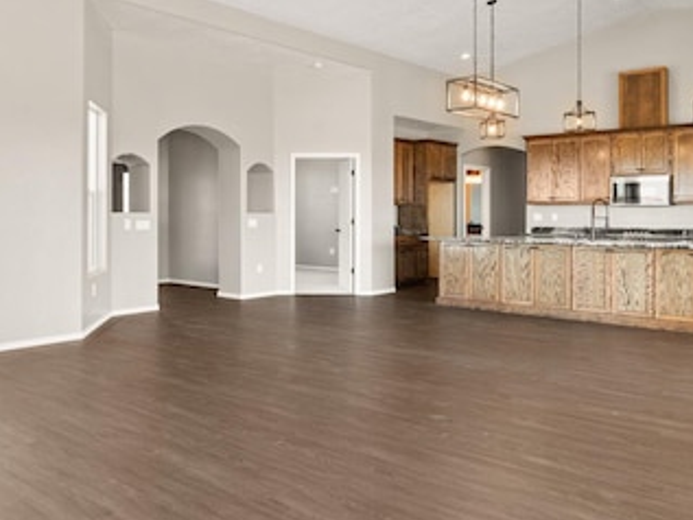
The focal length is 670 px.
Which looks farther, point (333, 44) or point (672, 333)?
point (333, 44)

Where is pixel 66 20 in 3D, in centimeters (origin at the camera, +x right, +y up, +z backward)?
(-266, 228, -596)

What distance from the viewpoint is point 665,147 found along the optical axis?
10713 millimetres

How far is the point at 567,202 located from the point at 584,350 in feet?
17.6

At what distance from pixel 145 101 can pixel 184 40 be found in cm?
92

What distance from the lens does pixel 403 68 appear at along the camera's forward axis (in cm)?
1092

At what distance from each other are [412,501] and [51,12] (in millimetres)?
5282

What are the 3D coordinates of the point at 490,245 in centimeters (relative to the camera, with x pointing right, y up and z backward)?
(183, 21, -926)

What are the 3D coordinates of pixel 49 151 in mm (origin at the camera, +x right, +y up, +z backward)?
(-2794, 1015, -5938)

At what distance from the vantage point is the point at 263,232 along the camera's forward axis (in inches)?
397

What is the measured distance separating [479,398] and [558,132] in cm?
785

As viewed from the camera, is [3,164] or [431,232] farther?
[431,232]

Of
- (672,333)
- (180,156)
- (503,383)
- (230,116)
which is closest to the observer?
(503,383)

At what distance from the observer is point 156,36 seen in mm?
7971

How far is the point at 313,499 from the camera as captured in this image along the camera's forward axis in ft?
10.0

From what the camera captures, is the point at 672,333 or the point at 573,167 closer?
the point at 672,333

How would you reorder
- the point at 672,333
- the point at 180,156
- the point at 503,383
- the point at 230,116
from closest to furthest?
the point at 503,383
the point at 672,333
the point at 230,116
the point at 180,156

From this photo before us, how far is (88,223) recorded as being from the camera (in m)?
6.81

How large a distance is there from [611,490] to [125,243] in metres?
6.36

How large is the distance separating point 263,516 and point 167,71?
692cm

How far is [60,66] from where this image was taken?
5.95m

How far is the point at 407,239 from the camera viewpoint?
11.9 metres

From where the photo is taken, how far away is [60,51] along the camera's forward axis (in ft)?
19.5
